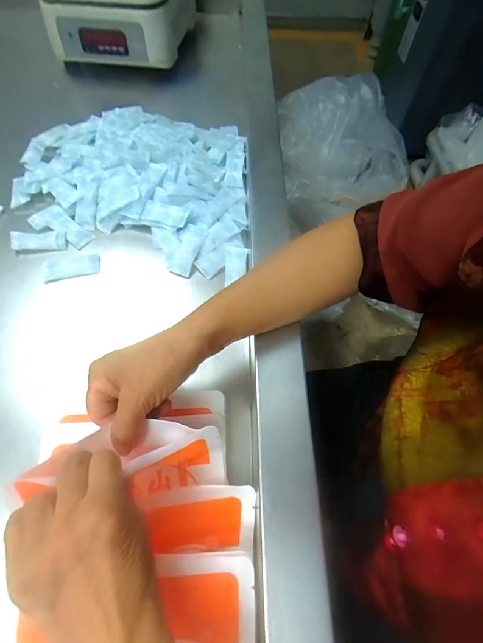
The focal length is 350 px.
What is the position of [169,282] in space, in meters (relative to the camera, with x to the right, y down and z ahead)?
(-0.092, -0.052, 0.438)

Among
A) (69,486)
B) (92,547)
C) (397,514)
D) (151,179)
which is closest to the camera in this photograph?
(92,547)

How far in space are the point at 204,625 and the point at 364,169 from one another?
1588 millimetres

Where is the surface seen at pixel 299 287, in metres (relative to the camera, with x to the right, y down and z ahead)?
(0.050, -0.032, 0.302)

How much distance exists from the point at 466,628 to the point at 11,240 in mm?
551

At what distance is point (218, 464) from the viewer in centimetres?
30.8

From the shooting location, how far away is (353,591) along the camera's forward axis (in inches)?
14.62

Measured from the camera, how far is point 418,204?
267mm

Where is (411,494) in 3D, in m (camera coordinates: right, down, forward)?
(0.113, 0.114, 0.237)

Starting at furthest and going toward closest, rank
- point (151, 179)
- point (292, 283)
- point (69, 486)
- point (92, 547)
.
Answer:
point (151, 179) → point (292, 283) → point (69, 486) → point (92, 547)

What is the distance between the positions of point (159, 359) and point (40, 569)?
0.134 m

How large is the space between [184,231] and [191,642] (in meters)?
0.393

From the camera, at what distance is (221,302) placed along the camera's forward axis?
28.9 centimetres

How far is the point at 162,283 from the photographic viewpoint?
0.438 m

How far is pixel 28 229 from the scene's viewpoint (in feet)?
1.498

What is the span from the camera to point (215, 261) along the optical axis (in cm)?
43.8

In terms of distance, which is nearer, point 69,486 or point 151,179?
point 69,486

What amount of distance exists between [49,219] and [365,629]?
1.923ft

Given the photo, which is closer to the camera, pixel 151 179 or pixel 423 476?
pixel 423 476

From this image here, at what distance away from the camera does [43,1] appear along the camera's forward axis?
0.546 meters

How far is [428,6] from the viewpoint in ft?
4.090

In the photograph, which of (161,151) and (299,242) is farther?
(161,151)

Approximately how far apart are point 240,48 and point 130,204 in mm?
506
